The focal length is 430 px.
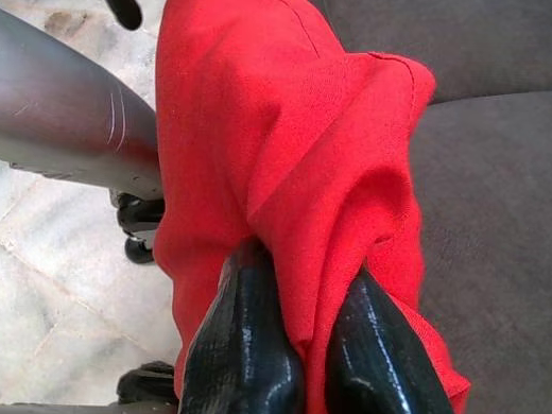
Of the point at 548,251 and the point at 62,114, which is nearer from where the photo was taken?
the point at 62,114

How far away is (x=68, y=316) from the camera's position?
76.9 cm

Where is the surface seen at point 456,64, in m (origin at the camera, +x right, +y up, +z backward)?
(0.198, 0.156, -0.474)

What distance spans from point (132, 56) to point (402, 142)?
105.6 cm

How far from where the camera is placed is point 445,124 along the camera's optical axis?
0.450m

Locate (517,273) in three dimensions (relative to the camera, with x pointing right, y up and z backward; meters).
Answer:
(0.206, -0.057, -0.371)

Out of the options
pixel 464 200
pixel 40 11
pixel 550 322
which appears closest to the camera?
pixel 550 322

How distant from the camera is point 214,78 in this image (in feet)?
0.399

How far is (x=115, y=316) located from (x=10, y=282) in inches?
8.92

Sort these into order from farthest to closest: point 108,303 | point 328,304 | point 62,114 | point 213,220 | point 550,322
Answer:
point 108,303 → point 550,322 → point 62,114 → point 213,220 → point 328,304

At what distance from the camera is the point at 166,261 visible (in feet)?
0.493

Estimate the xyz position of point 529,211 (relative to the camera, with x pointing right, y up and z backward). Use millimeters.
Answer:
(228, -4, -394)

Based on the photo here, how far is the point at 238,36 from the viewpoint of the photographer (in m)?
0.142

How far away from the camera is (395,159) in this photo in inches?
2.85

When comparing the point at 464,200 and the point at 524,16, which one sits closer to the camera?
the point at 464,200

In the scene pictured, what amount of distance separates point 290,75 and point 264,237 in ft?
0.151

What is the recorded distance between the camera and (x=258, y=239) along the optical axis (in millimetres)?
76

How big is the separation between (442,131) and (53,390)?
0.743 m

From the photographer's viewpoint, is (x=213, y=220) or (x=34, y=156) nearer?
(x=213, y=220)

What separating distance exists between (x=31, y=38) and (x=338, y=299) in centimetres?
29.1

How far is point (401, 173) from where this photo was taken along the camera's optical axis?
2.88 inches

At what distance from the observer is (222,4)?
18.6 cm
